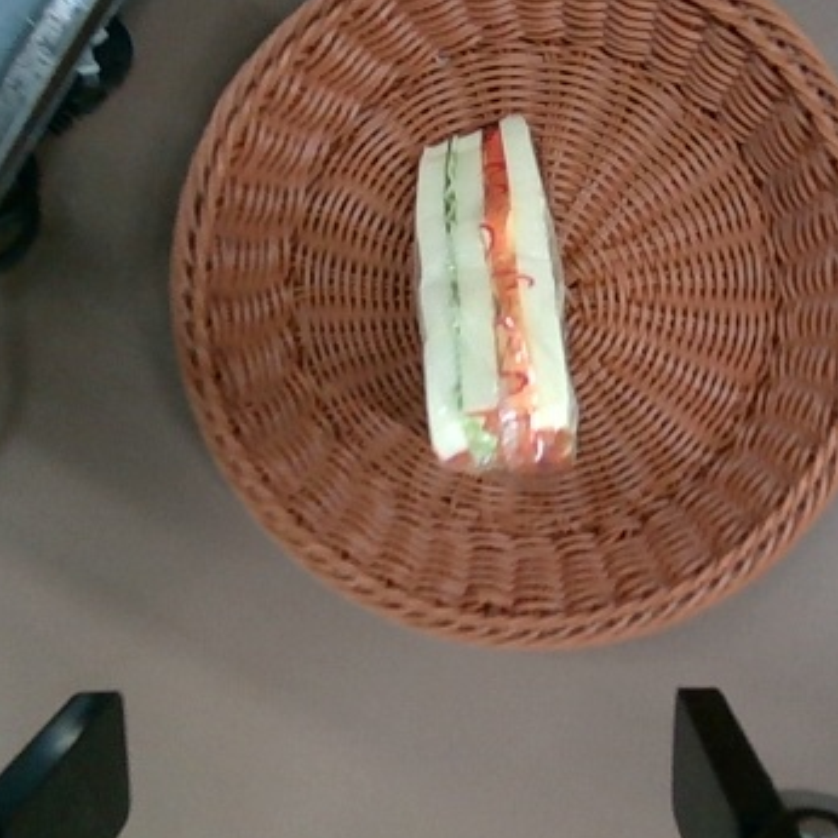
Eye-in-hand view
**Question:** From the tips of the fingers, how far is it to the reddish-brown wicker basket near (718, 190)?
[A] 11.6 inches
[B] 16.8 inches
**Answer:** A

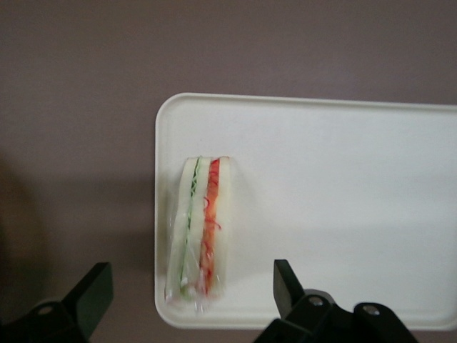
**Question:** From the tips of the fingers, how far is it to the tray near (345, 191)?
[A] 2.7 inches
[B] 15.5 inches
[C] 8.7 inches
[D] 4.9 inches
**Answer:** C

